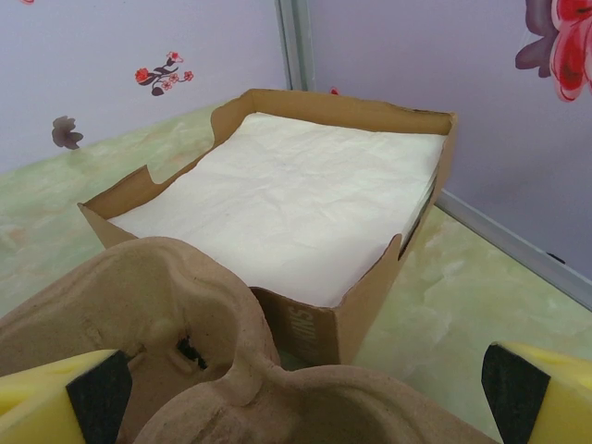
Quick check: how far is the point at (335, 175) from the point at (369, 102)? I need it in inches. around 3.4 inches
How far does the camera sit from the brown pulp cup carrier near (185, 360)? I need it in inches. around 6.5 inches
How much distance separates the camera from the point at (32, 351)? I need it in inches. around 5.7 inches
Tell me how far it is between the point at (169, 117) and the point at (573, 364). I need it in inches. around 19.8 inches
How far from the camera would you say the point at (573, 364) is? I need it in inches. around 3.0 inches
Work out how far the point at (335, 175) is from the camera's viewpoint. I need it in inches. around 10.6 inches
